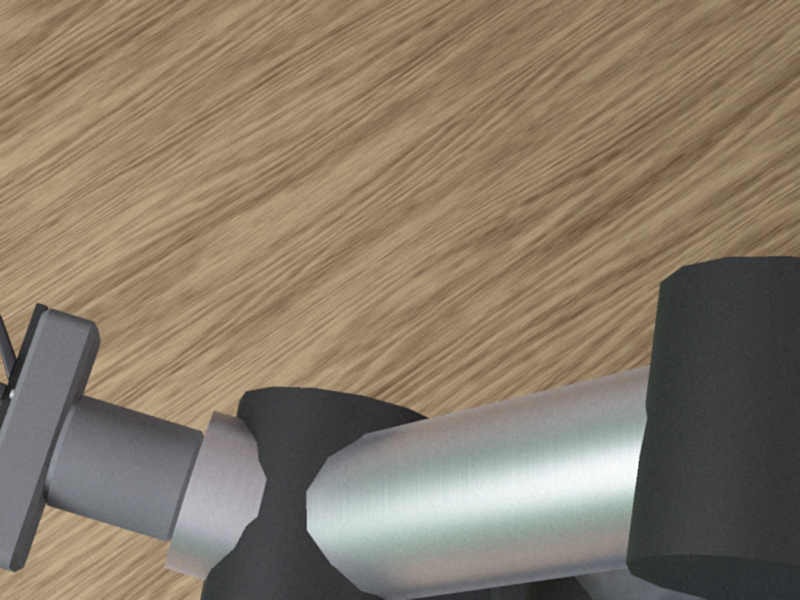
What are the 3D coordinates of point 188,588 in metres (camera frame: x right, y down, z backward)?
(-0.242, 0.330, -1.978)

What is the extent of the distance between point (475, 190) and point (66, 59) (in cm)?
54.3

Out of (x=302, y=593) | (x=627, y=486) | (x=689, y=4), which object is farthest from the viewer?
(x=689, y=4)

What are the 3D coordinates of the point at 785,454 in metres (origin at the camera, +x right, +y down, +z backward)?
(0.141, 0.057, -0.634)

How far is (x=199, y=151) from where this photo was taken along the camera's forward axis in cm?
214.3

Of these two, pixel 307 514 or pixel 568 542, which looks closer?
pixel 568 542

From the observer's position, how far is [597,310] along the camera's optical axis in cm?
207.8

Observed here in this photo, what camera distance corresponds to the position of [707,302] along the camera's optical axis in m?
0.67

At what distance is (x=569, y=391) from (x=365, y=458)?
0.12 meters

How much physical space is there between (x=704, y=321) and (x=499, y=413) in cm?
12.7

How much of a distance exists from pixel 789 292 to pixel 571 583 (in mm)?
327

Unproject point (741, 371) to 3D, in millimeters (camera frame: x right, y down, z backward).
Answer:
(128, 27, -650)

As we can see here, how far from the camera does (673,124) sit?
2152 millimetres

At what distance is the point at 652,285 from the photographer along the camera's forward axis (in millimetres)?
2088

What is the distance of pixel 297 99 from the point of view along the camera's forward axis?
2.16 m

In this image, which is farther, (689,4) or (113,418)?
(689,4)

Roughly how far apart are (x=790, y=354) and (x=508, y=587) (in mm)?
476

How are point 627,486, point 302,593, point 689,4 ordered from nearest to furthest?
point 627,486
point 302,593
point 689,4

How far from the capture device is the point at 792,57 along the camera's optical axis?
217.9cm

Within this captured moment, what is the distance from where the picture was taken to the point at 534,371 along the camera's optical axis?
205.5cm

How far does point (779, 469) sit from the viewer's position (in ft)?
2.07

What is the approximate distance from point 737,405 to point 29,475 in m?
0.37
